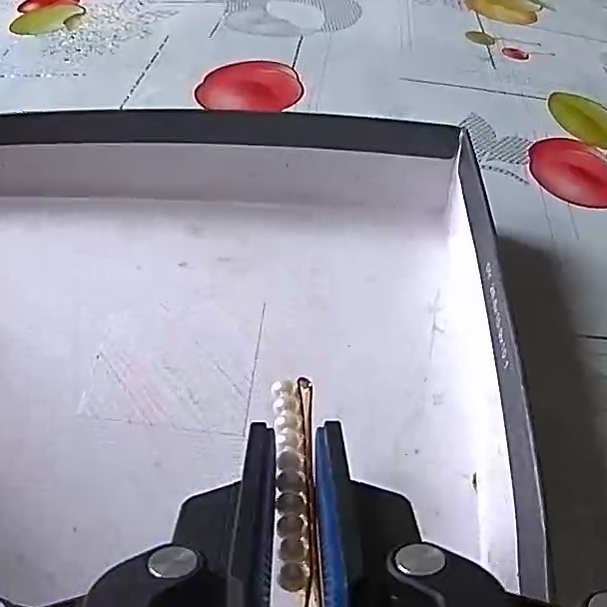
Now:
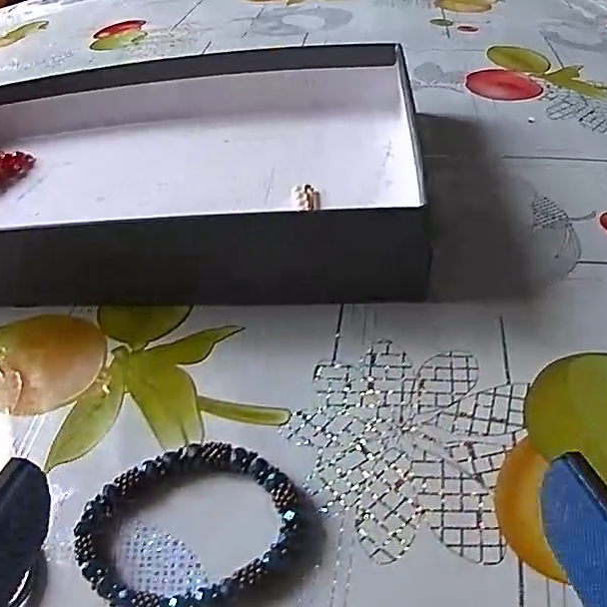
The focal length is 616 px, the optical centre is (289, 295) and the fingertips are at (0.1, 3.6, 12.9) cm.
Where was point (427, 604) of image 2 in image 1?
out of view
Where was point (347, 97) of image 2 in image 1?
[370, 191]
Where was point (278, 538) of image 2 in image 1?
out of view
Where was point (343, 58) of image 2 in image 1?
[377, 137]
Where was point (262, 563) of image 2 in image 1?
out of view
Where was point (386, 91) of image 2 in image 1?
[431, 190]
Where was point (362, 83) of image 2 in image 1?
[396, 173]
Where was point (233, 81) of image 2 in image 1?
[211, 155]
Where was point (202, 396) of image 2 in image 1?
out of view
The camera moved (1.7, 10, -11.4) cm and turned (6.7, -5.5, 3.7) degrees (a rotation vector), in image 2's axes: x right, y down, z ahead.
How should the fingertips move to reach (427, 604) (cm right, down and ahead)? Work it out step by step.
In image 1: out of view, so can't triangulate
Depth by eye ≈ 14.0 cm
Right of the camera ≈ 3.5 cm
Down from the camera ≈ 7.9 cm
Offset = (right, down, depth) − fingertips = (3.5, 7.9, 14.0) − (0.1, 3.6, 12.9) = (3.4, 4.3, 1.1) cm
Is that point where the fingertips would close? no
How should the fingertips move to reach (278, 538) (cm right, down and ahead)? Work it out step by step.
In image 1: out of view, so can't triangulate
Depth by eye ≈ 15.8 cm
Right of the camera ≈ -0.3 cm
Down from the camera ≈ 6.6 cm
Offset = (right, down, depth) − fingertips = (-0.3, 6.6, 15.8) − (0.1, 3.6, 12.9) = (-0.4, 3.0, 2.9) cm
Is that point where the fingertips would close? no
